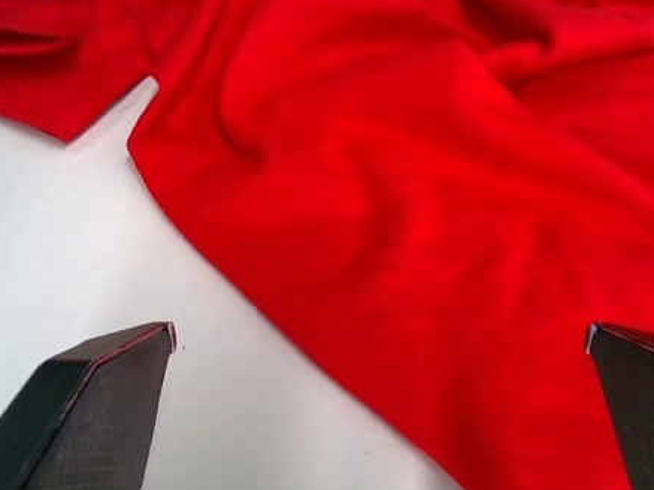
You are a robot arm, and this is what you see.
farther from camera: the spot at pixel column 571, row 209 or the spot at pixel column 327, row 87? The spot at pixel column 327, row 87, it's more distant.
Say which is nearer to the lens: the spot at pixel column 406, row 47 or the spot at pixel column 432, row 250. The spot at pixel column 432, row 250 is closer.
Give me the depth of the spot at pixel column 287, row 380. Around 15.0 cm.
